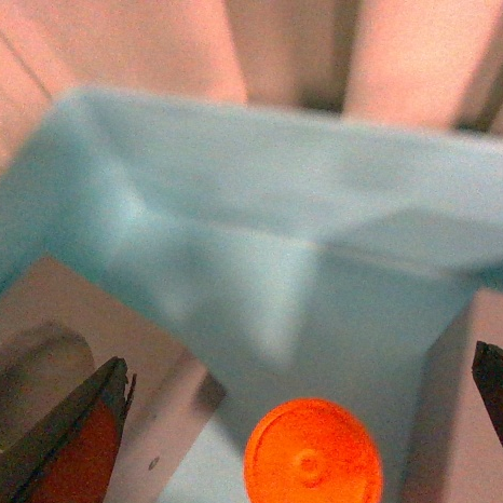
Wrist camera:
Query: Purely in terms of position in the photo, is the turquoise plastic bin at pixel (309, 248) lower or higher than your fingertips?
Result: higher
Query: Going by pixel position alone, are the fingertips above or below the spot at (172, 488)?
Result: above
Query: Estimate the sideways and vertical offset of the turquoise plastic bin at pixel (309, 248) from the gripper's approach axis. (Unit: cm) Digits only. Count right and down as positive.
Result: [2.8, 5.4]
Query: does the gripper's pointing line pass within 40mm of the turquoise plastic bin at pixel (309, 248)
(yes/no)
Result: no
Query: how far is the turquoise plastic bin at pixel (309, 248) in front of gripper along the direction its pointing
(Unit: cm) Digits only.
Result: 15.6
